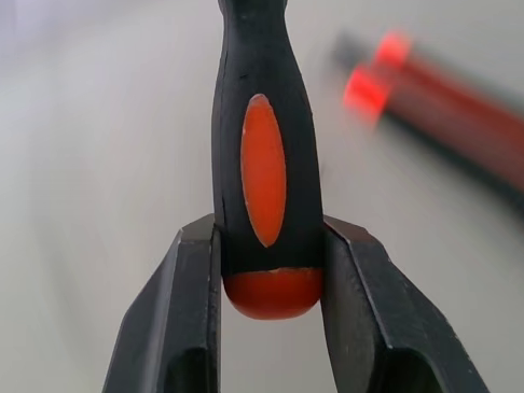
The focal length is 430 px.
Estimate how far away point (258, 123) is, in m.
0.084
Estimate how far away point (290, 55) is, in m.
0.088
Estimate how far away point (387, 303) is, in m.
0.064
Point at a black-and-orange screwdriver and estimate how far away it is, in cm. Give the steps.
Pixel: (265, 141)
Endpoints: (213, 137), (313, 128)
Apparent span = sqrt((313 - 213)^2 + (137 - 128)^2) = 100 px
Actual span ≈ 2.0 cm
Depth = focal length * actual span / apparent span = 430 * 2.0 / 100 = 8.6 cm
